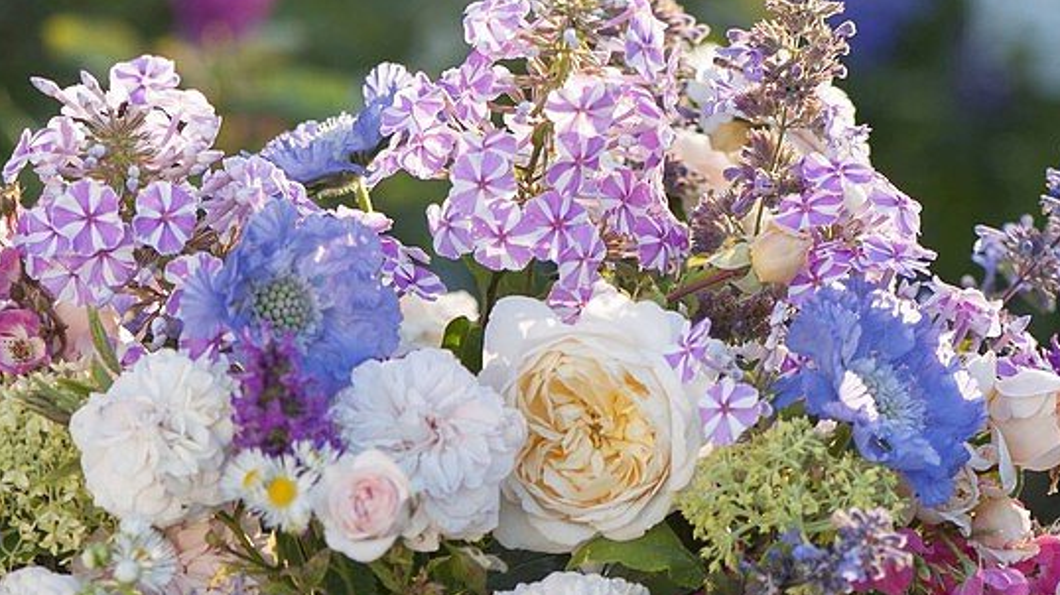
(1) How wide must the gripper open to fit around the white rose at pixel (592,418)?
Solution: About 0.07 m
